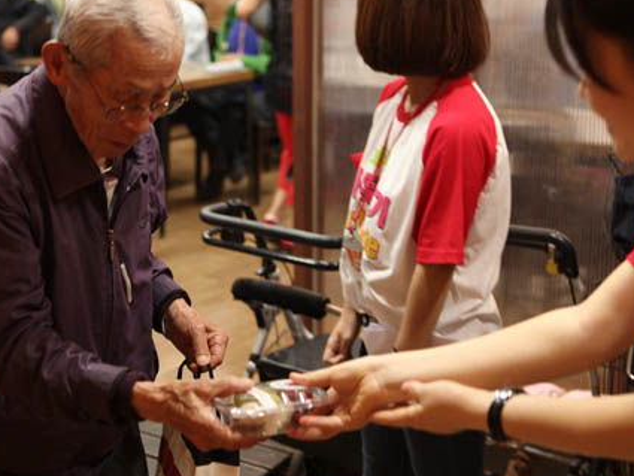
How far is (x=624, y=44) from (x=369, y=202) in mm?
1099

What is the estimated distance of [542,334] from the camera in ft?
5.52

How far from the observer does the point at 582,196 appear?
367cm

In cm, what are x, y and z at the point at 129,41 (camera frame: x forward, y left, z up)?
(166, 28, 30)

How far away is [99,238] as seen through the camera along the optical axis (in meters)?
1.80

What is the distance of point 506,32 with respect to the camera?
372cm

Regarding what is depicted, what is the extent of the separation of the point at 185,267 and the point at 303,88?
6.85ft

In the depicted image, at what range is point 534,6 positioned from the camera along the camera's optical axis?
3.65 metres

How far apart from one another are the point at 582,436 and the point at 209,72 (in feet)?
19.0

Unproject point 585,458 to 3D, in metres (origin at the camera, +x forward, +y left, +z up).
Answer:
(2.89, -0.69, -0.57)

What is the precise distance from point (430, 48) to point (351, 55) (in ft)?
6.26

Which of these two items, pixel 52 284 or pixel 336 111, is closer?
pixel 52 284

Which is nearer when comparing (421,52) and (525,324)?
(525,324)

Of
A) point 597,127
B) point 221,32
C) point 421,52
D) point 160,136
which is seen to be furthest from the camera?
point 221,32

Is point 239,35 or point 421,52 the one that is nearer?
point 421,52

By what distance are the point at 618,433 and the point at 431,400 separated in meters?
0.27

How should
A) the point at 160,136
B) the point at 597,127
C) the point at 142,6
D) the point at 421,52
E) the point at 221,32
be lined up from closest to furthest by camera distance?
the point at 142,6 → the point at 421,52 → the point at 597,127 → the point at 160,136 → the point at 221,32

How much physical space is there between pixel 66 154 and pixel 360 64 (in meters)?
2.44

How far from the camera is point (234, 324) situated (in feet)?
16.8

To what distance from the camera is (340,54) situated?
4102 millimetres

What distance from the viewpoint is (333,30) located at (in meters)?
4.10

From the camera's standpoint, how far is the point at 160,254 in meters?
6.17

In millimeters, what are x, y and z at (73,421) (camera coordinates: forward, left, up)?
(1787, 392, -296)
